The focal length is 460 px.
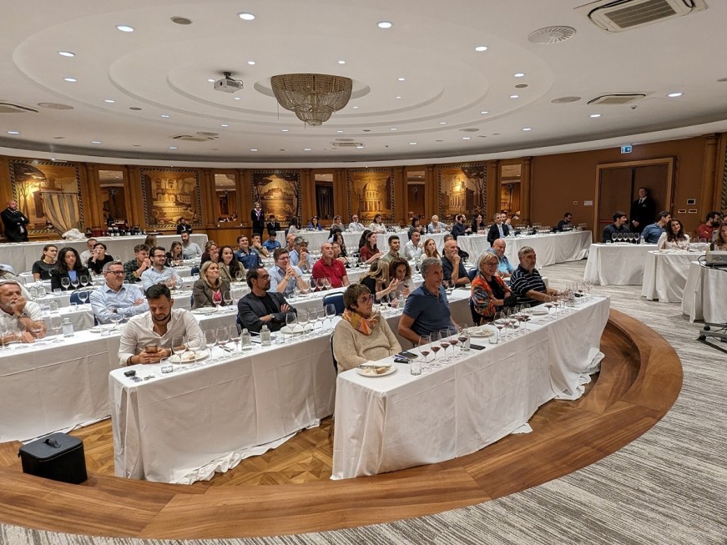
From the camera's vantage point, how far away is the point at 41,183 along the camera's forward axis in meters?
15.5

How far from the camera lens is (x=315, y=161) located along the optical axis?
18.2 m

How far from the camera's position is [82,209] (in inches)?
648

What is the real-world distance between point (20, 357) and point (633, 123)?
12341mm

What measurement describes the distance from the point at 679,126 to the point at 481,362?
10375mm

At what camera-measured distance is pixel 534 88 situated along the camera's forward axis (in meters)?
7.55

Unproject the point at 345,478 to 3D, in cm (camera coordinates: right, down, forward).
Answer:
(-11, 136, 306)

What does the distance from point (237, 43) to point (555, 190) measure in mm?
12325

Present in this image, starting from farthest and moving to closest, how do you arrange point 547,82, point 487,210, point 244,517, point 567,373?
point 487,210 → point 547,82 → point 567,373 → point 244,517

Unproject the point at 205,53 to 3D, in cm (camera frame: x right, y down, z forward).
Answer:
(-203, -286, 625)

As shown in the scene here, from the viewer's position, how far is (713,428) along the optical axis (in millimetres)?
2940

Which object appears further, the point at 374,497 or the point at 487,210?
the point at 487,210

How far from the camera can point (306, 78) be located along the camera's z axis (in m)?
7.36

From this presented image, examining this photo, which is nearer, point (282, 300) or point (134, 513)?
point (134, 513)

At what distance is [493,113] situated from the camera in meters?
9.66

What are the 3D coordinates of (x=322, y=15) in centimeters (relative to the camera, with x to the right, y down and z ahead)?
(-40, -267, 484)

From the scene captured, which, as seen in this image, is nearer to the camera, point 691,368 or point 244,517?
point 244,517

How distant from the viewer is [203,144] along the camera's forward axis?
46.9 feet

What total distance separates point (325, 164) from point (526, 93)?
37.6 feet

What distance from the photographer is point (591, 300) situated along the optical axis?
5.10 meters

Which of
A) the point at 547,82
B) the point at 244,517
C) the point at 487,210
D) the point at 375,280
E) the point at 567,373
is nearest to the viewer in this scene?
the point at 244,517

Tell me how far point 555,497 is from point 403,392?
1.03 m

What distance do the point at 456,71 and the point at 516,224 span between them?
32.5ft
